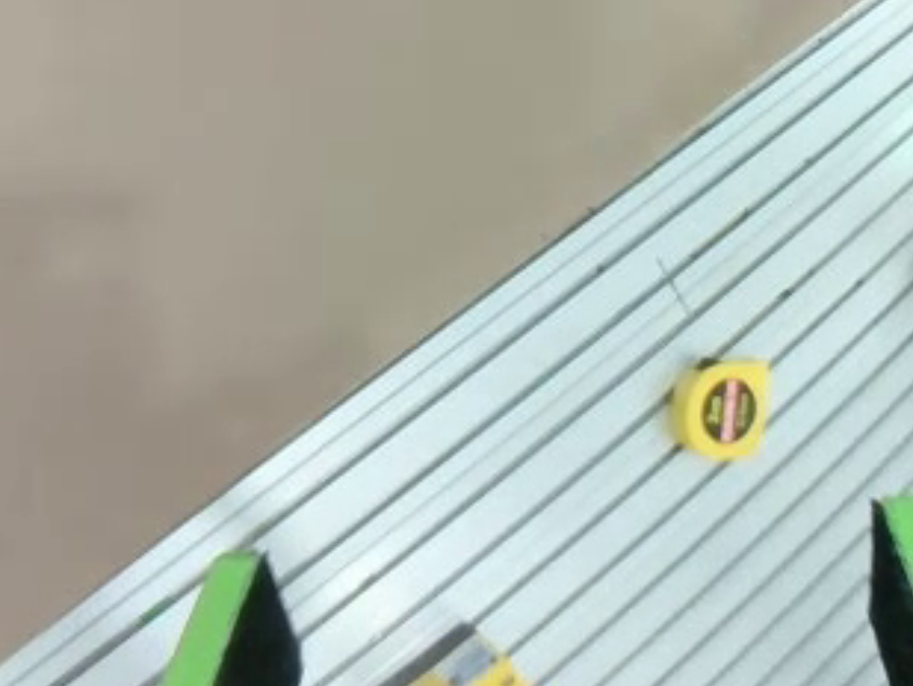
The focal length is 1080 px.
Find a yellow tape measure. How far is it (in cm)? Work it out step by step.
Position in the image: (722, 403)
Edge pixels: (719, 359), (719, 459)
Size in pixels = 459 − 359 = 100 px
Actual size ≈ 6.0 cm
Distance from the camera = focal length × actual size ÷ size in pixels = 1080 × 6.0 ÷ 100 = 64.8 cm
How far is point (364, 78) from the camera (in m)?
0.407
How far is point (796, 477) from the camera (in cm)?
68.5
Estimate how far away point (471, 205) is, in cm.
42.9
